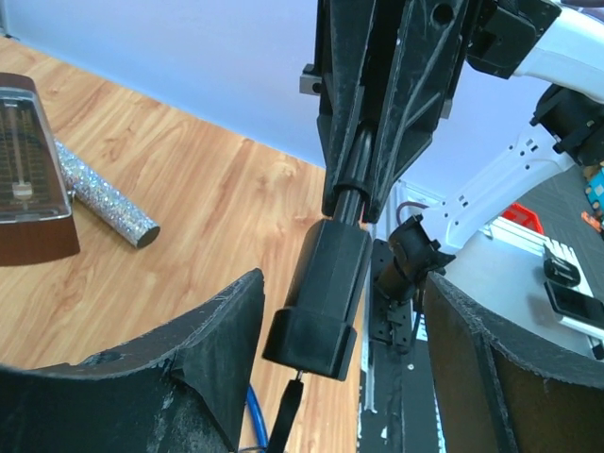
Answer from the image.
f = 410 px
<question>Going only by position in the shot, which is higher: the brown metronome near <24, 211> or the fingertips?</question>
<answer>the brown metronome near <24, 211></answer>
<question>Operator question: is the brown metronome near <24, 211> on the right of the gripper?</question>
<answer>no</answer>
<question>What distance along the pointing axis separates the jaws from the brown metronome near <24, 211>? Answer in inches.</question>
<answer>7.7 in</answer>
